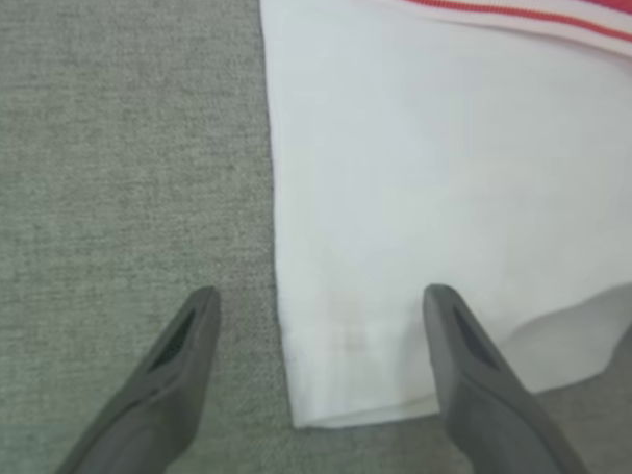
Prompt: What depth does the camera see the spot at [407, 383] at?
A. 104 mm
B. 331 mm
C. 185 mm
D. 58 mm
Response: A. 104 mm

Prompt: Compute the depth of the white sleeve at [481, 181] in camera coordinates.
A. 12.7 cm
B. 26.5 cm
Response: A. 12.7 cm

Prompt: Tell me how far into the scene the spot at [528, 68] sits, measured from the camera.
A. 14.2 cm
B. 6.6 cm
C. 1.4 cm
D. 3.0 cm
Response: A. 14.2 cm

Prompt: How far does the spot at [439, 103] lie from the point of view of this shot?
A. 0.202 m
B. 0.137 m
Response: B. 0.137 m

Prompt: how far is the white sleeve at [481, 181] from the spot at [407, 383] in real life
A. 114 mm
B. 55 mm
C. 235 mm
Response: B. 55 mm

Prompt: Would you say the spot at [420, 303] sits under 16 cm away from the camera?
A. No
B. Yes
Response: B. Yes

